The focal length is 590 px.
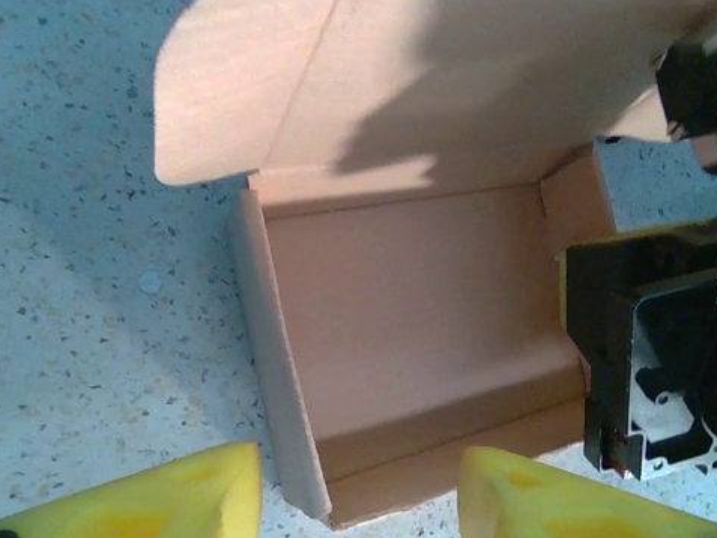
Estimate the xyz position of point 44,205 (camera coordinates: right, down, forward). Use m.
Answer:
(-0.105, -0.021, 0.193)

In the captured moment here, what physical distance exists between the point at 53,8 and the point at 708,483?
346 mm

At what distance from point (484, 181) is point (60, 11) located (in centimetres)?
17.1

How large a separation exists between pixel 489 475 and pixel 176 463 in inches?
1.69

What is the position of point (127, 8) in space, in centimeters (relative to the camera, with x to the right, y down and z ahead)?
(-8.8, -9.9, 21.9)

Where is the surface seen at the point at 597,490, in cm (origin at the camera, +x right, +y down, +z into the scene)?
(3.0, 2.8, 7.4)

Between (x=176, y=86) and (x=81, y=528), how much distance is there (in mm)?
83

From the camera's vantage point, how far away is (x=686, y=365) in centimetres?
16.0

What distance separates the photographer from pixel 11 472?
0.17 m

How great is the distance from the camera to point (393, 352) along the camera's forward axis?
8.46 inches

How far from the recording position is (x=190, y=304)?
0.671 ft

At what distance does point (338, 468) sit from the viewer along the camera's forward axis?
0.20m

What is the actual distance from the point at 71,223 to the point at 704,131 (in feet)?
0.63

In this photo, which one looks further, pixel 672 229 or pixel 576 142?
pixel 576 142

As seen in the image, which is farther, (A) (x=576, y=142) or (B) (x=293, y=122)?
(A) (x=576, y=142)

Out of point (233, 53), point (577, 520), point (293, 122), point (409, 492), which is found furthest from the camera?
point (409, 492)

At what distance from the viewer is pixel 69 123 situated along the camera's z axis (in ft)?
0.66

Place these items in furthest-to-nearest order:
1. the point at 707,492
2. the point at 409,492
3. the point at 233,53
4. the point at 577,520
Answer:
the point at 707,492 > the point at 409,492 > the point at 233,53 > the point at 577,520

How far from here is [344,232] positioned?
21.6 cm

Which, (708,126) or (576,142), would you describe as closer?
(708,126)

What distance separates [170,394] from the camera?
0.20 meters

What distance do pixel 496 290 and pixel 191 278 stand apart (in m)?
0.12

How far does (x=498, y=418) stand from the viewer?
226mm
